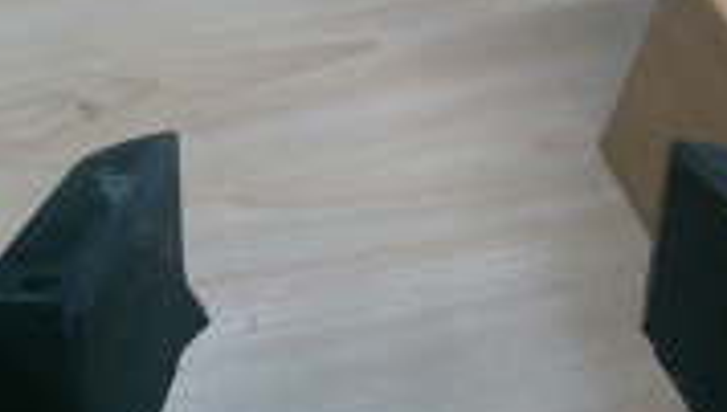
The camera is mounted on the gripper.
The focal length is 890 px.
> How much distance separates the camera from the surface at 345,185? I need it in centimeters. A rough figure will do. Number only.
26
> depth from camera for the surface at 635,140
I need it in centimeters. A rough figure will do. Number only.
25
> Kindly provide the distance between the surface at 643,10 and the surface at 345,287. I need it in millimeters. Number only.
152
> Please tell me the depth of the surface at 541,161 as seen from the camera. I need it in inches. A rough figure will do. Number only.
11
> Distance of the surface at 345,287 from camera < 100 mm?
Nope.
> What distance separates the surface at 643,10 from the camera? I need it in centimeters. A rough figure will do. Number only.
31
